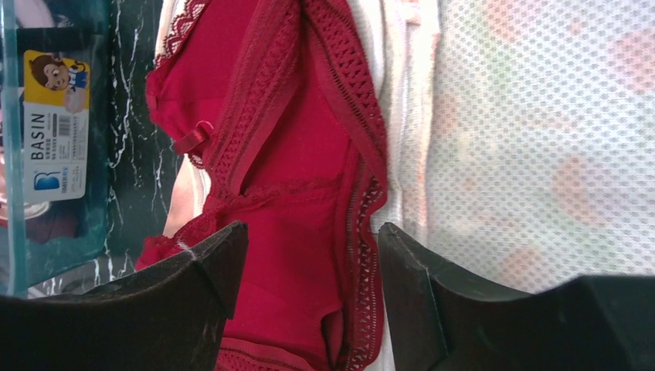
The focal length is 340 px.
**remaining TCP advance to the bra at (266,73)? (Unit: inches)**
Approximately 2.1 in.

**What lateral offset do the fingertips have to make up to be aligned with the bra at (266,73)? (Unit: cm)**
Something like 1.9 cm left.

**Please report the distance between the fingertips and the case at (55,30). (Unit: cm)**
About 28.9 cm.

